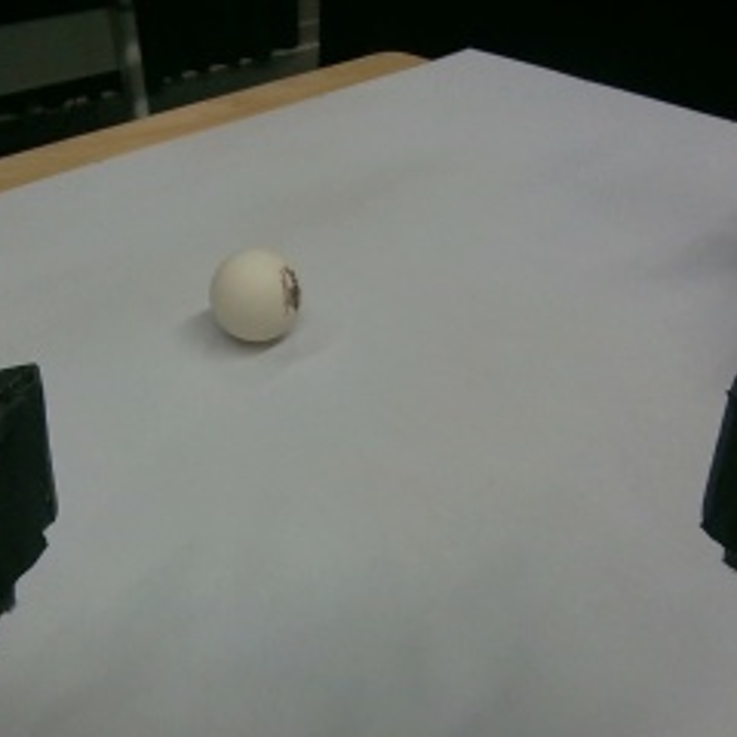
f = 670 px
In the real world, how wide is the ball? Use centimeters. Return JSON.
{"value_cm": 3.7}
